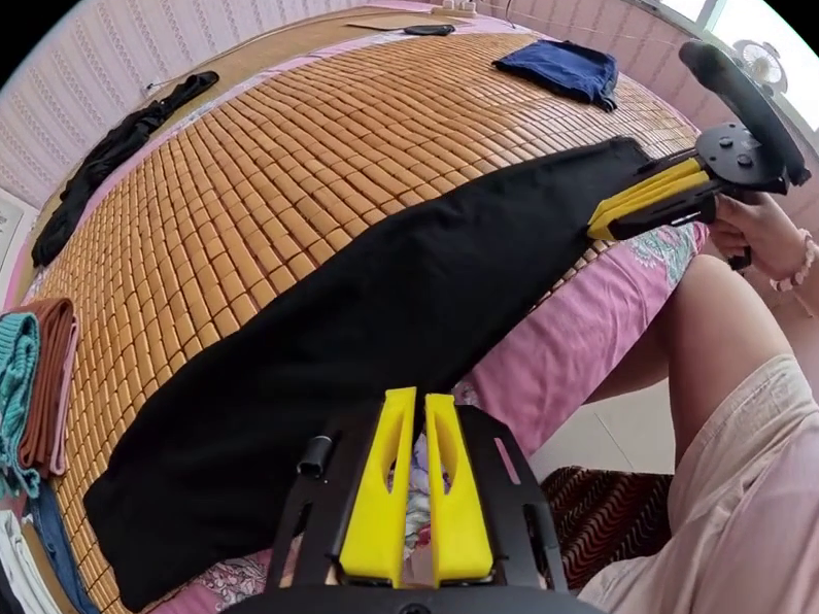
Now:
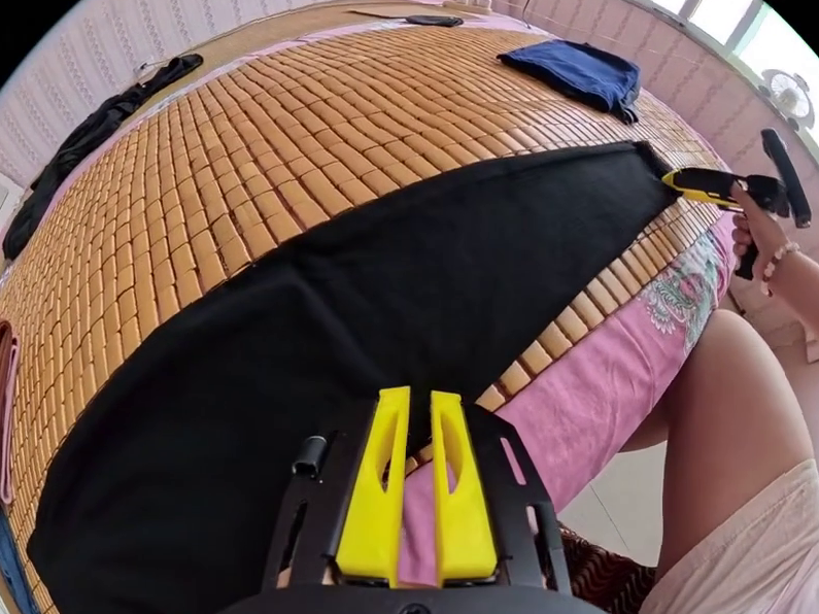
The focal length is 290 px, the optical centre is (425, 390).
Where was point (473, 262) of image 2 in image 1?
[501, 222]
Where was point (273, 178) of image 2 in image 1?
[339, 172]
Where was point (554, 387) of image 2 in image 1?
[568, 300]
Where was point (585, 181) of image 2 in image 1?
[574, 163]
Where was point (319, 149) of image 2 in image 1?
[370, 150]
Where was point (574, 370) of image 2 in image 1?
[580, 289]
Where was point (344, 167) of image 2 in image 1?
[395, 168]
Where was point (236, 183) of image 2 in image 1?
[307, 176]
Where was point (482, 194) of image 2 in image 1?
[500, 177]
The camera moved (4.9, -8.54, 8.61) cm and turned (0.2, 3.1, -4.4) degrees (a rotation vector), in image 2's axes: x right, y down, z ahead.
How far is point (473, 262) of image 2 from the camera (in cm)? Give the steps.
Match in image 1: (501, 222)
Lens distortion: too large to triangulate
Depth by eye ≈ 22.3 cm
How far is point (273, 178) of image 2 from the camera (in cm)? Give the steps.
Match in image 1: (339, 172)
Lens distortion: too large to triangulate
Depth by eye ≈ 23.7 cm
